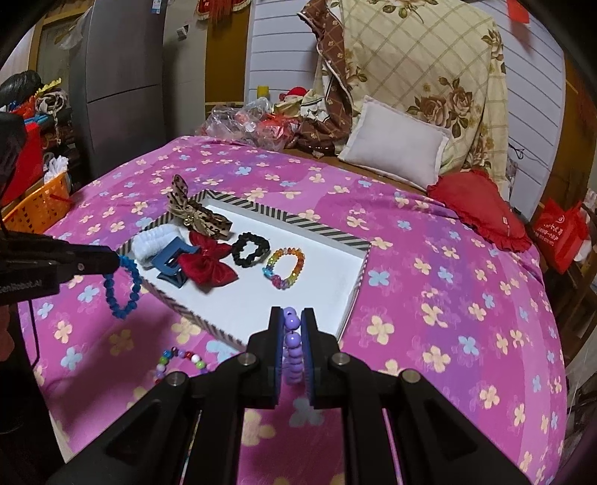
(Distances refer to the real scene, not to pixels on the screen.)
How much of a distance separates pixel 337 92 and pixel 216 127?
1.753 feet

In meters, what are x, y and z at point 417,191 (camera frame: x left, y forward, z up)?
(-0.476, 0.718, 0.233)

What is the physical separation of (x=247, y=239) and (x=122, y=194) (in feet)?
1.408

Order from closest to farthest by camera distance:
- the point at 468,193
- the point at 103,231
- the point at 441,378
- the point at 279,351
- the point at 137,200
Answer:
the point at 279,351 < the point at 441,378 < the point at 103,231 < the point at 137,200 < the point at 468,193

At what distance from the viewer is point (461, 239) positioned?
444 millimetres

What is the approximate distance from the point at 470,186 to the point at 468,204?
10.8 centimetres

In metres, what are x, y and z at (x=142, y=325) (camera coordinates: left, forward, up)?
(0.183, 0.235, -0.088)

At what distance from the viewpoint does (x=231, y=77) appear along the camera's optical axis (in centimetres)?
104.0

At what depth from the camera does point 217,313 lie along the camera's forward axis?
0.264m

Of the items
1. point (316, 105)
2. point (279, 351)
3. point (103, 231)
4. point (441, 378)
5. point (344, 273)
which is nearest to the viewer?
point (279, 351)

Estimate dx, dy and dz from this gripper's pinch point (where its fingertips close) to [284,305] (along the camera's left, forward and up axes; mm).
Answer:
(5, 151, -26)

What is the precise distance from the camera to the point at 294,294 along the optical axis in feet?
0.966

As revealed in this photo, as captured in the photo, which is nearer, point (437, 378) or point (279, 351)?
point (279, 351)

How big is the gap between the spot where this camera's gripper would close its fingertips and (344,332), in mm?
155

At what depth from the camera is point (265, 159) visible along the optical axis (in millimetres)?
679

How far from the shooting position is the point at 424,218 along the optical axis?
49.3 cm

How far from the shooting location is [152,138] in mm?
1173

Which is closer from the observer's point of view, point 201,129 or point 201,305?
point 201,305

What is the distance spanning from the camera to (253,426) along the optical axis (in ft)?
0.556

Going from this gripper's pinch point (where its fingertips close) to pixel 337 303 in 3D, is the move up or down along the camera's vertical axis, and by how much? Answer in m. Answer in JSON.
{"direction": "down", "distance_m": 0.026}

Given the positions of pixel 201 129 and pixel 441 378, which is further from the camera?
pixel 201 129

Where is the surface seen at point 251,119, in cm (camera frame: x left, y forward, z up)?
(16.9, 91.1, 62.6)

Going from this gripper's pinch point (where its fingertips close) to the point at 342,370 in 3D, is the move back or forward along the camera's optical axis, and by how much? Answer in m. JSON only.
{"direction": "back", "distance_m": 0.058}

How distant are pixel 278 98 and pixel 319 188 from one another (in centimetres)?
87.6

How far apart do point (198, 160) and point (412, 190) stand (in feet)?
2.443

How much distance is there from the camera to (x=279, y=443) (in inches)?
6.22

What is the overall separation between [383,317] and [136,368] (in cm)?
31.2
